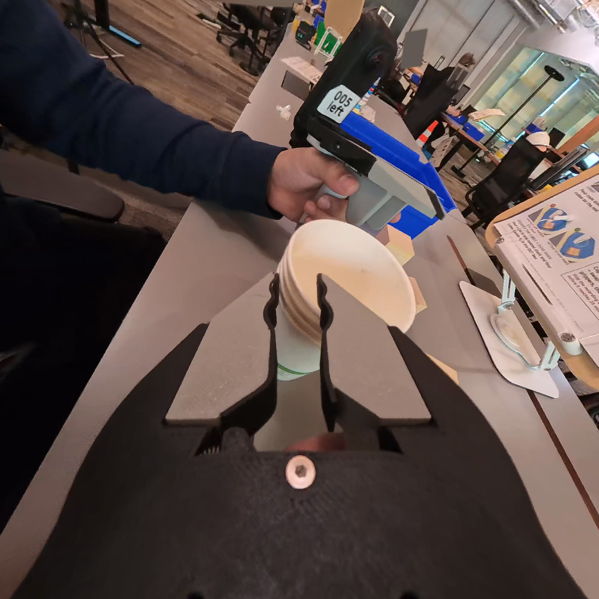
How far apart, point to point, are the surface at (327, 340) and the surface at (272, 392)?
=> Around 2.6 cm.
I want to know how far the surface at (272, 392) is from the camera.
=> It's 7.3 cm away.
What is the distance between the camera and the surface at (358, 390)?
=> Roughly 7.0 cm from the viewpoint.
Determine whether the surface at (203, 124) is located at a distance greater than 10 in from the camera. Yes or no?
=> Yes
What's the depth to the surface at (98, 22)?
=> Close to 204.5 cm.
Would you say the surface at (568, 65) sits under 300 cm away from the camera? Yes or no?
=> No
